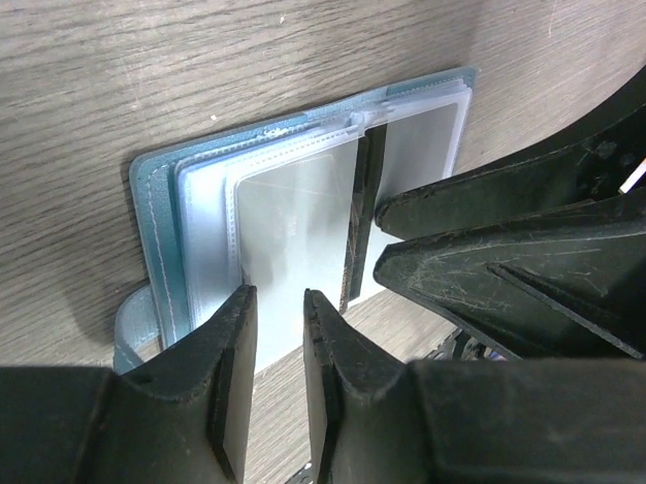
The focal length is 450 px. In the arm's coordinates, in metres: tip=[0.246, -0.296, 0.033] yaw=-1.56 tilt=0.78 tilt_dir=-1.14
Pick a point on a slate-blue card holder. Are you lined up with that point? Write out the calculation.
Slate-blue card holder: pixel (156, 205)
Spot straight below the gripper: (254, 276)
Error right in the image ≈ -0.030 m
Error up in the image ≈ 0.038 m
Image right, in the arm's axes = (cos(yaw), sin(yaw)) = (cos(-1.56), sin(-1.56)) = (0.011, -1.000)
Image up, in the arm's axes = (-sin(yaw), cos(yaw)) = (1.000, 0.011)
Move = error right × image right + error up × image up = -0.030 × (0.011, -1.000) + 0.038 × (1.000, 0.011) = (0.038, 0.030) m
New position = tip + move = (0.246, -0.296) + (0.038, 0.030) = (0.284, -0.266) m
Length of the move = √(0.038² + 0.030²) = 0.048 m
Lined up (within 0.02 m)? 0.048 ≥ 0.02, so no
